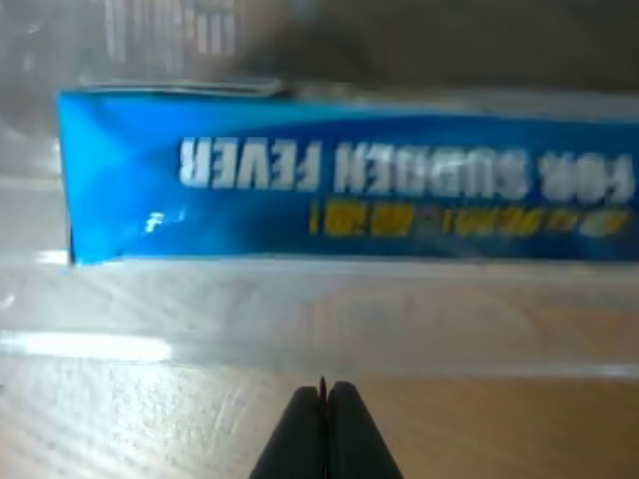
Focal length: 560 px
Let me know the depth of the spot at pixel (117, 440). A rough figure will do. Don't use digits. twenty-one centimetres
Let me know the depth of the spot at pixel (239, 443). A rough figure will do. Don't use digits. twenty-one centimetres
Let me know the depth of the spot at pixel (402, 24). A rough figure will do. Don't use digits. seventeen centimetres
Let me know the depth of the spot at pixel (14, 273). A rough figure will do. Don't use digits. nineteen centimetres
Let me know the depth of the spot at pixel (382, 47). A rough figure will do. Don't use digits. seventeen centimetres
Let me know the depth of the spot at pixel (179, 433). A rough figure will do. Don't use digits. twenty-one centimetres
